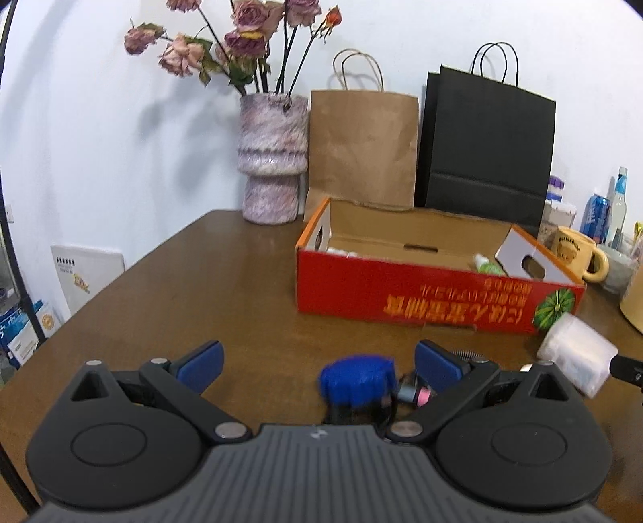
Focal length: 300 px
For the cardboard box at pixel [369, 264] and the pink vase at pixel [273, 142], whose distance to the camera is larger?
the pink vase
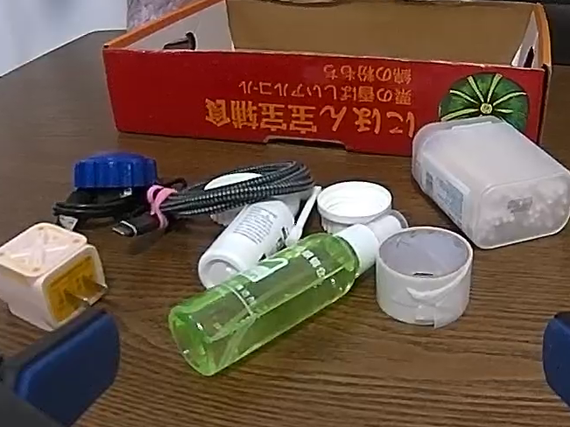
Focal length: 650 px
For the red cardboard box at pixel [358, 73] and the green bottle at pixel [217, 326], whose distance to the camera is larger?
the red cardboard box
